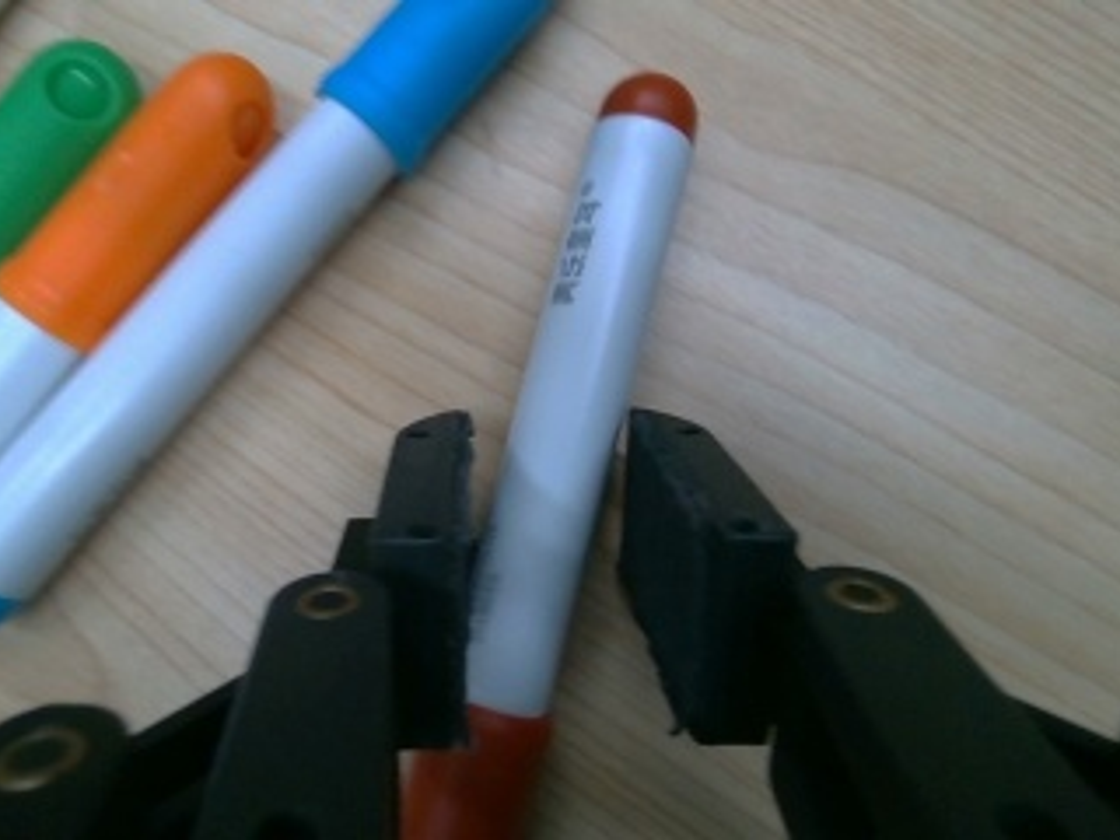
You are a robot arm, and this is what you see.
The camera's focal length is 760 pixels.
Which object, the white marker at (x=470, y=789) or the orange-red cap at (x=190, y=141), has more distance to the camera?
The orange-red cap.

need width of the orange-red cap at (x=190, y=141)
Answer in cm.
1.5 cm.

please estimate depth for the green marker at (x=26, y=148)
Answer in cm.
10.5 cm.

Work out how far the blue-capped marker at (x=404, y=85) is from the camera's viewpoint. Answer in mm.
105 mm.

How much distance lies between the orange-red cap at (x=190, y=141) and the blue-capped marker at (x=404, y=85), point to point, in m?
0.031 m.

